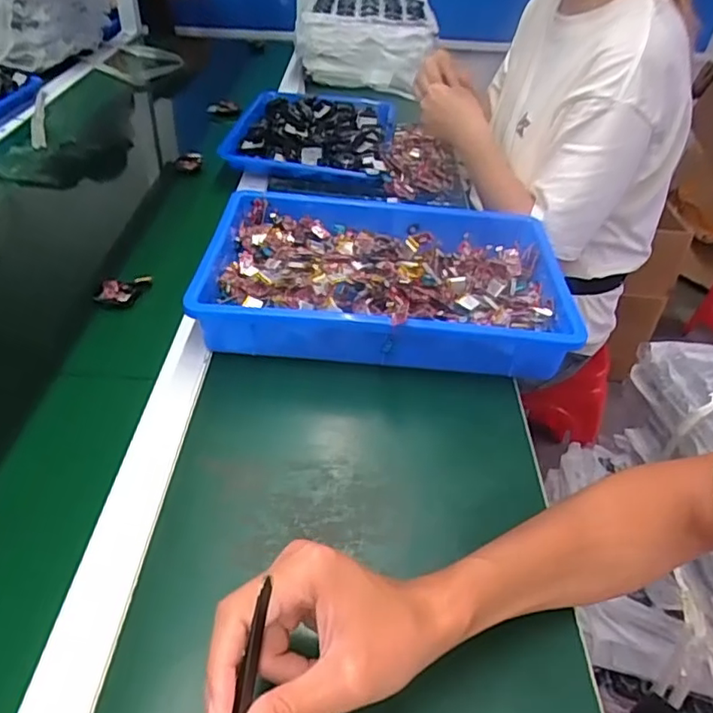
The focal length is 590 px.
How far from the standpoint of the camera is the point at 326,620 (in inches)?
11.71

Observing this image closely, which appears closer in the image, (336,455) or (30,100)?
(336,455)

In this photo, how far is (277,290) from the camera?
0.581 metres

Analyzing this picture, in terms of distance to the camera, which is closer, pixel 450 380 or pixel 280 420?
pixel 280 420

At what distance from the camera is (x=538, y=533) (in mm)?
387

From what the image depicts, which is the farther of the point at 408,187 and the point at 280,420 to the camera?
the point at 408,187

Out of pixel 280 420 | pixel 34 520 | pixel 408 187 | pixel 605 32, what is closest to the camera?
pixel 34 520

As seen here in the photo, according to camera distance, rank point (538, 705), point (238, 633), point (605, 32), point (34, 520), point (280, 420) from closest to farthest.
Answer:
point (238, 633) → point (538, 705) → point (34, 520) → point (280, 420) → point (605, 32)

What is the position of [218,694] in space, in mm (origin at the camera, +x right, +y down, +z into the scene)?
(-63, 154, 270)

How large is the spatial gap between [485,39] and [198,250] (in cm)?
169.7

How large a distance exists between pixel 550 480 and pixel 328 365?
1.711ft

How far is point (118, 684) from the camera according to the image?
0.351 metres

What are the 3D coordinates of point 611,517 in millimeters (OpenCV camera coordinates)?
(172, 109, 399)

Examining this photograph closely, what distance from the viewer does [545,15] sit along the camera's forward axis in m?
0.860

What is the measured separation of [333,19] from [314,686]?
125.7 cm

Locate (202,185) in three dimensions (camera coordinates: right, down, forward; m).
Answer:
(-0.231, -0.257, 0.887)

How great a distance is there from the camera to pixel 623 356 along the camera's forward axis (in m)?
1.546

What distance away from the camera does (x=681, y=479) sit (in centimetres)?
42.0

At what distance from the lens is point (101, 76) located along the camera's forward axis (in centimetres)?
120.8

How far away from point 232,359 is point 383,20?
3.301 ft

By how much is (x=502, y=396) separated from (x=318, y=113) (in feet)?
2.146

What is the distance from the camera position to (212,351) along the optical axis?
22.55 inches

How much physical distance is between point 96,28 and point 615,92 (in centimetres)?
117.6
